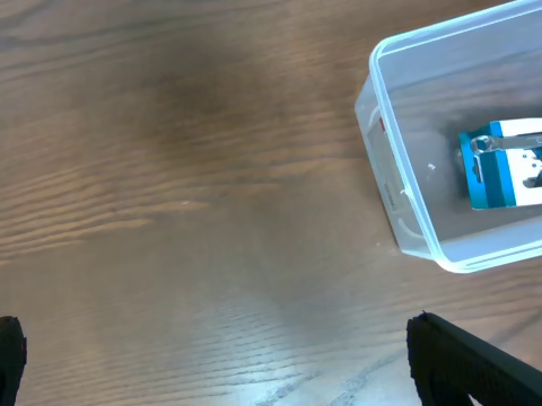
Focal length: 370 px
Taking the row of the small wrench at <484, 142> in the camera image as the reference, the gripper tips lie below it.
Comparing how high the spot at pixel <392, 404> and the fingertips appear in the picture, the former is lower.
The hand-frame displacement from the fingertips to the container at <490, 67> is 26.7 centimetres to the right, 3.4 centimetres up and 32.6 centimetres forward.
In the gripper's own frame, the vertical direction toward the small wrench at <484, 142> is down.
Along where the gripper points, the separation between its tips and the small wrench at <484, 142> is 24.7 centimetres.
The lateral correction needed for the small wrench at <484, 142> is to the right.
